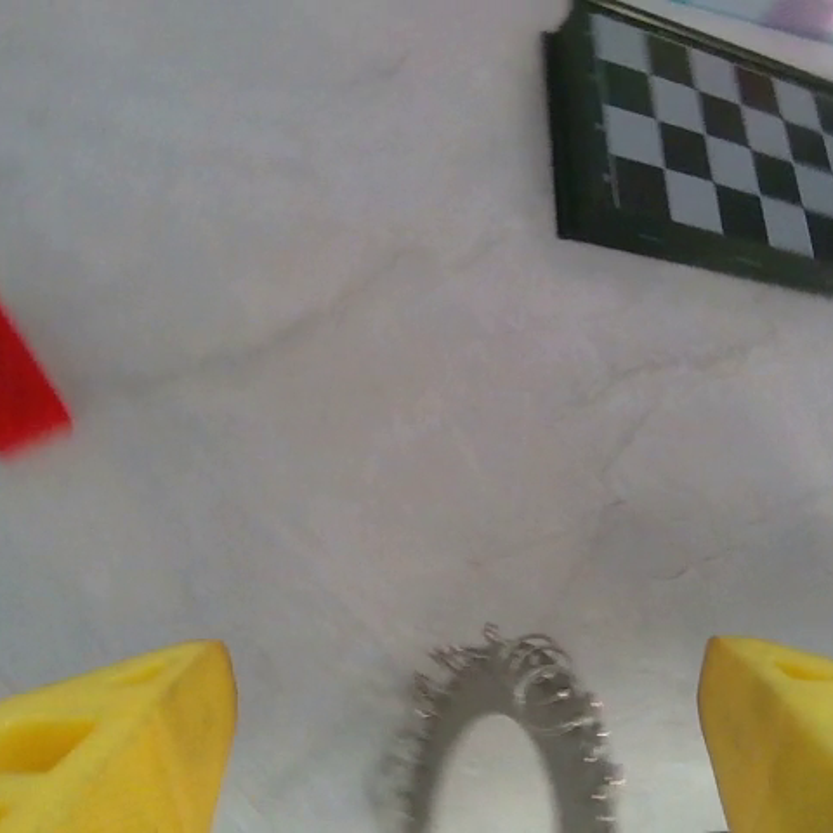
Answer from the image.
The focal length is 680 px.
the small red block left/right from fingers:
left: 184 millimetres
